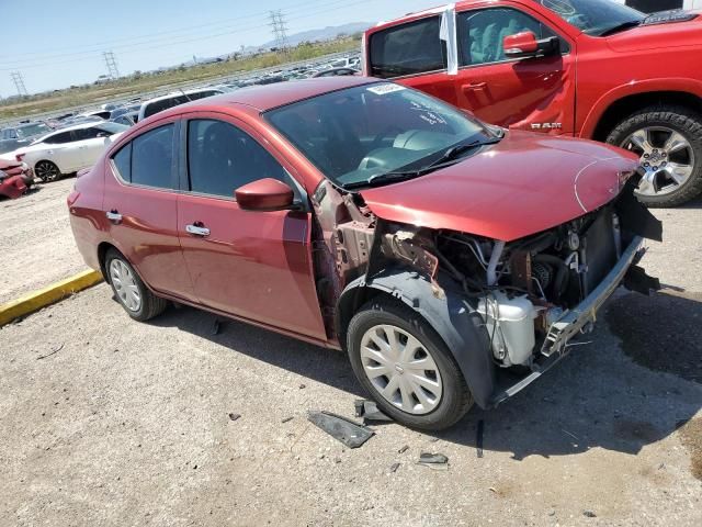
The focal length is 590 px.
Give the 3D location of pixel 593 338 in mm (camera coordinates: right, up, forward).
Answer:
(1504, -465, 3629)

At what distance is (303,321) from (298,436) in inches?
25.3

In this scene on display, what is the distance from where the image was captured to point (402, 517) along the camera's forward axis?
258cm

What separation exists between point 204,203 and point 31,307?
305cm

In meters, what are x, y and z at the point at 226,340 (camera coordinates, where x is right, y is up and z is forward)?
(-0.95, -0.59, 4.49)

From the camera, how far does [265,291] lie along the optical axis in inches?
138

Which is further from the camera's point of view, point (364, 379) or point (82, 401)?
point (82, 401)

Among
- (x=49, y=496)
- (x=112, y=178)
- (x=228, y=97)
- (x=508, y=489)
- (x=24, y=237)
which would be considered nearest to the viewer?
(x=508, y=489)

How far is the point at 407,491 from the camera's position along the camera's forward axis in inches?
107

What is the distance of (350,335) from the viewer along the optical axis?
312cm

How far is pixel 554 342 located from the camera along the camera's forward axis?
8.53 ft

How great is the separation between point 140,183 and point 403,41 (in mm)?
3537

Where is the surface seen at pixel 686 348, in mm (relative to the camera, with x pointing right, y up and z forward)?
(1922, -488, 3363)

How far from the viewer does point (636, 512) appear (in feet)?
7.82

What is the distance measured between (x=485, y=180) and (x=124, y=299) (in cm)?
354

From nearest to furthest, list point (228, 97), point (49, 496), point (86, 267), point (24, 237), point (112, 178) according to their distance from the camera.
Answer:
point (49, 496) < point (228, 97) < point (112, 178) < point (86, 267) < point (24, 237)

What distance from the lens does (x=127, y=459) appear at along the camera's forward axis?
131 inches

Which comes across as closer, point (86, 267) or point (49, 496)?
point (49, 496)

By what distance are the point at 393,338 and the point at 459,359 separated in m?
0.42

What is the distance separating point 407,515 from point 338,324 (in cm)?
104

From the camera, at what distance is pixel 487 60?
19.1ft

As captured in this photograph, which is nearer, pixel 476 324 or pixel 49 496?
pixel 476 324

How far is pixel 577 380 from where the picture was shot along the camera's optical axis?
129 inches
